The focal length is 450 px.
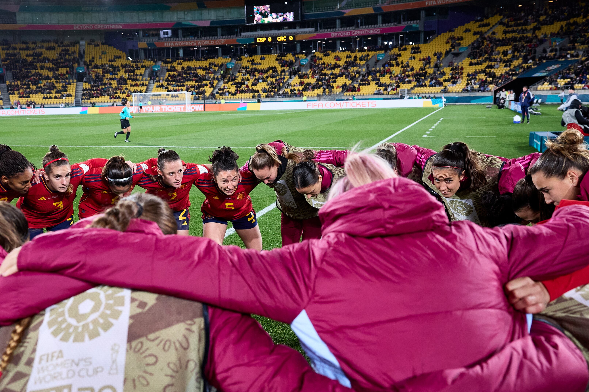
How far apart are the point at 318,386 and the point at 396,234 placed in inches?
20.6

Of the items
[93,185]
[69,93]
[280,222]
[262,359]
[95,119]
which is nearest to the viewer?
[262,359]

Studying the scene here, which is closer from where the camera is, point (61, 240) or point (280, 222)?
point (61, 240)

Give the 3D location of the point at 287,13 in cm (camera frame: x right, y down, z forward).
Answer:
(-109, -2198, 5454)

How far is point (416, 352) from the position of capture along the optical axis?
1.34m

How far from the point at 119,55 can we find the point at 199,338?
61.7 meters

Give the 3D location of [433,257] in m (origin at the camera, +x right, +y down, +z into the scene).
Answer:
(0.41, 0.19, 1.44)

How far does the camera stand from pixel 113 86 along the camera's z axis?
49443 millimetres

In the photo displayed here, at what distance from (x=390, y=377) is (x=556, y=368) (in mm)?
463

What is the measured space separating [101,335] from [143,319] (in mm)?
137

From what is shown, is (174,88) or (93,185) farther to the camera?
(174,88)

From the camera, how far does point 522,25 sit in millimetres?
47227

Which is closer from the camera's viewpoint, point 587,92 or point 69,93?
point 587,92

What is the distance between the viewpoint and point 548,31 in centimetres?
4505

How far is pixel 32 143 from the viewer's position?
51.1ft

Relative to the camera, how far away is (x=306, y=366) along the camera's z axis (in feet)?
4.57

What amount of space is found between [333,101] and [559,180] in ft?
114

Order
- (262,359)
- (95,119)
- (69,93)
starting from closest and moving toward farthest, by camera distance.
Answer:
1. (262,359)
2. (95,119)
3. (69,93)

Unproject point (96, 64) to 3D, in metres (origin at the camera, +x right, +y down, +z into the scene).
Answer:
(-24.91, -16.63, 53.84)

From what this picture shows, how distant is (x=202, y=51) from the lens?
58.5 metres

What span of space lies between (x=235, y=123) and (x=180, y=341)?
2214cm

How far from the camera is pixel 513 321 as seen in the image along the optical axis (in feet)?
5.10

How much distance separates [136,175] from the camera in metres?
4.89
